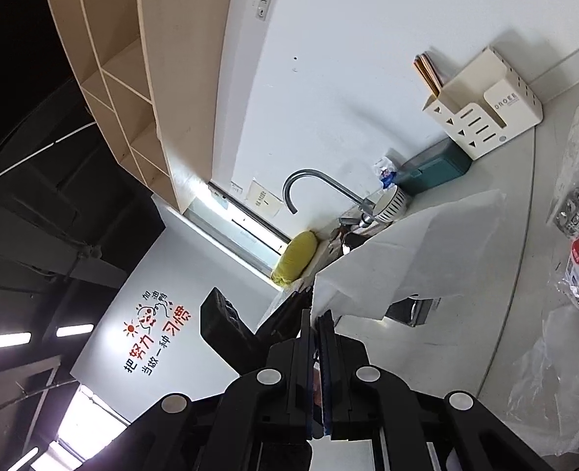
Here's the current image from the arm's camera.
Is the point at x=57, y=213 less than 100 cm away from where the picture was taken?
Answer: No.
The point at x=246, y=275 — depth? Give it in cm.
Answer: 435.1
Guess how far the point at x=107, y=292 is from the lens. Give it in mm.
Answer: 4021
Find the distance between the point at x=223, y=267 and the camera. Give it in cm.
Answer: 464.2
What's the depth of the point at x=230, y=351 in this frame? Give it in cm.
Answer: 24.9
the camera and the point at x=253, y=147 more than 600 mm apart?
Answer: Yes.
